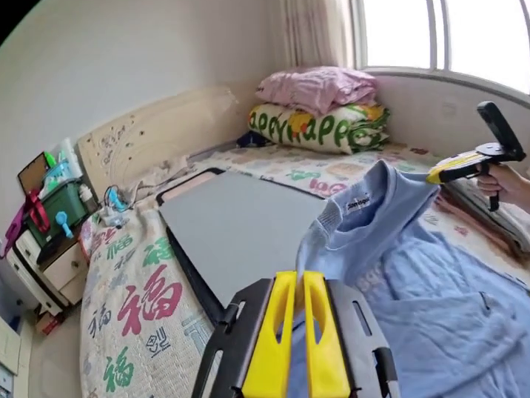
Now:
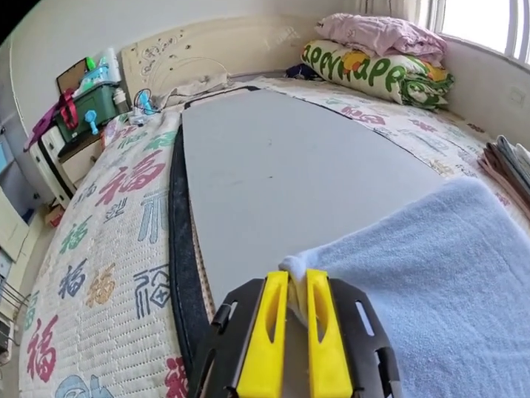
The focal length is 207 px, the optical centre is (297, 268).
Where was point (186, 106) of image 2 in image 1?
[158, 200]
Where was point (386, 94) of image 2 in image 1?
[336, 149]
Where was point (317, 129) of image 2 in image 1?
[305, 222]
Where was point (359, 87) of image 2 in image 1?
[310, 146]
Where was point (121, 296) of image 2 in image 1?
out of view
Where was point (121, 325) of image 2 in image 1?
out of view
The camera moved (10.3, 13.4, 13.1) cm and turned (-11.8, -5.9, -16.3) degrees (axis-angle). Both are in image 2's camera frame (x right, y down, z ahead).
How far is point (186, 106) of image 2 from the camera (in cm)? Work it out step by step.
Match in image 1: (158, 200)
Lens distortion: too large to triangulate
Depth ≈ 100.4 cm
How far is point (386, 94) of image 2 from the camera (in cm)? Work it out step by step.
Match in image 1: (336, 149)
Lens distortion: too large to triangulate
Depth ≈ 98.9 cm
